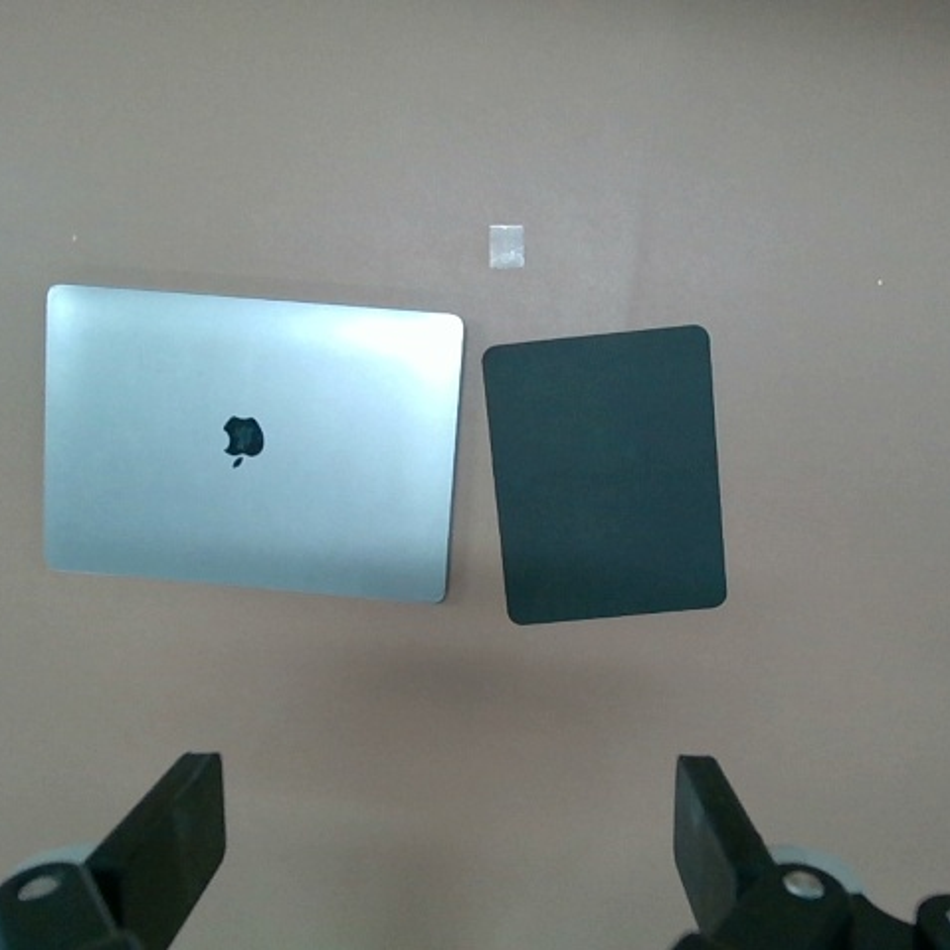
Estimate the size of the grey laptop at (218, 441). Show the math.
Real size ≈ 30.5 cm
Edge pixels: (46, 428), (454, 459)
Size in pixels = √((454 - 46)² + (459 - 428)²) = 409 px
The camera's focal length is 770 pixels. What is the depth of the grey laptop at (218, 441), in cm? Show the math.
Depth = focal length · real size / size in pixels = 770 · 30.5 / 409 = 57.4 cm
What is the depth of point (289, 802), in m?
0.599
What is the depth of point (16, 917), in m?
0.099
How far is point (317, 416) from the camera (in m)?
0.553
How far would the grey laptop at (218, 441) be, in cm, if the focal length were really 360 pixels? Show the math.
Depth = focal length · real size / size in pixels = 360 · 30.5 / 409 = 26.8 cm
